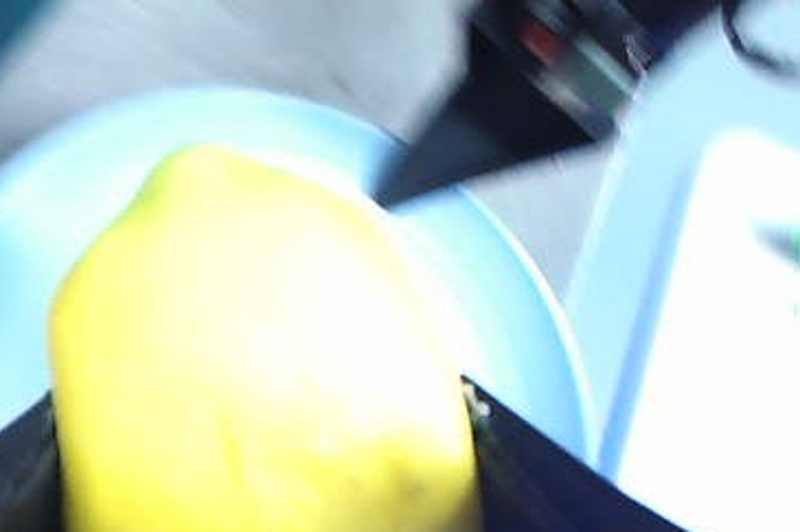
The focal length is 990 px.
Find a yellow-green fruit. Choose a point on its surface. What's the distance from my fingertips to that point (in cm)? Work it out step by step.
Where the fingertips would meet: at (265, 412), depth ≈ 13.3 cm
Yellow-green fruit: at (266, 452), depth ≈ 10.1 cm
Ahead = object depth - fingertip depth = 10.1 - 13.3 = -3.2 cm
Right of the fingertips ≈ 0.0 cm
Down from the fingertips ≈ -0.2 cm
Total distance = sqrt(ahead^2 + right^2 + down^2) = sqrt((-3.2)^2 + 0.0^2 + (-0.2)^2) = 3.2 cm
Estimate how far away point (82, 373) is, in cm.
11.1
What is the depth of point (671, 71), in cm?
48.7
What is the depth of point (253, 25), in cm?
44.1
